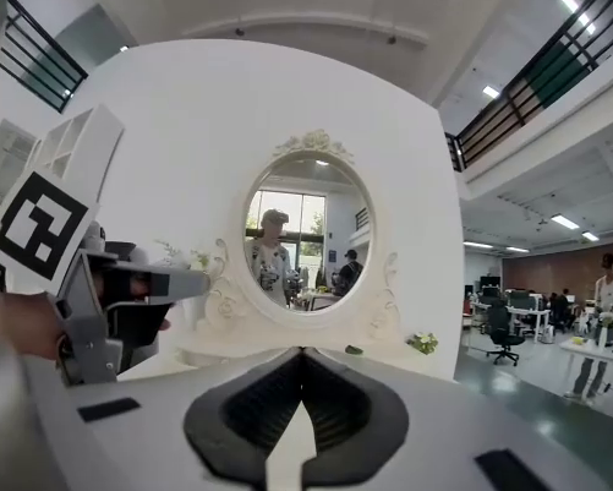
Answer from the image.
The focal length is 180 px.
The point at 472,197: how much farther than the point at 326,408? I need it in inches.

80.8

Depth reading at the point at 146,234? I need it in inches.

24.3

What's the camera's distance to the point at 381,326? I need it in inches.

21.8

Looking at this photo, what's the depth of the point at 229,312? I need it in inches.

21.2

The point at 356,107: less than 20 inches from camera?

no

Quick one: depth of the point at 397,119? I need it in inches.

28.8

